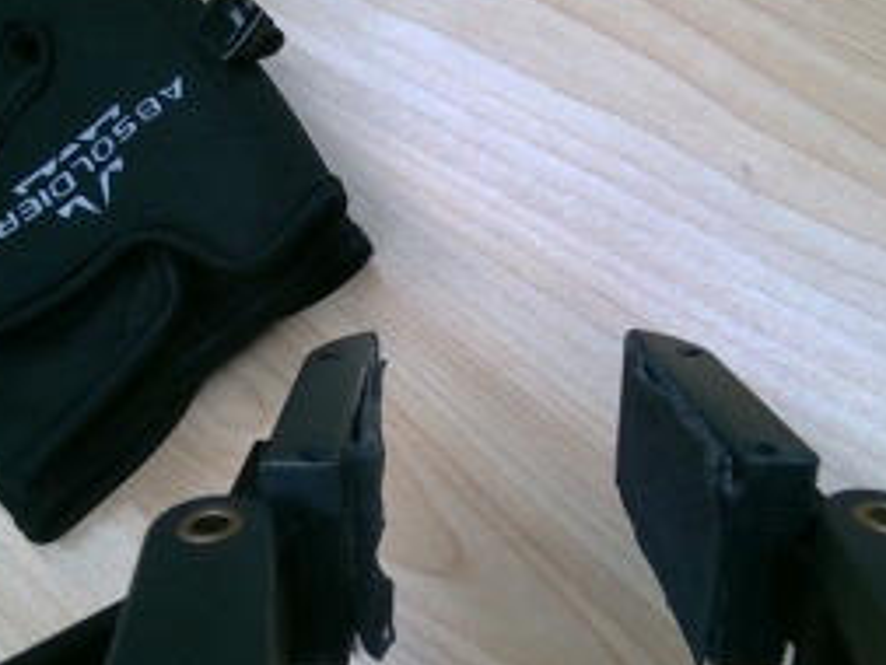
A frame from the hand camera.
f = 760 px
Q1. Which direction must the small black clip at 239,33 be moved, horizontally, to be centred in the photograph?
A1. Right

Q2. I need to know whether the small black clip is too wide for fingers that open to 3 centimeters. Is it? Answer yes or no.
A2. No

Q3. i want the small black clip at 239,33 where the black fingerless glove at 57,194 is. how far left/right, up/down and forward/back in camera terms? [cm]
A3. 3.4 centimeters left / 3.2 centimeters down / 0.4 centimeters back

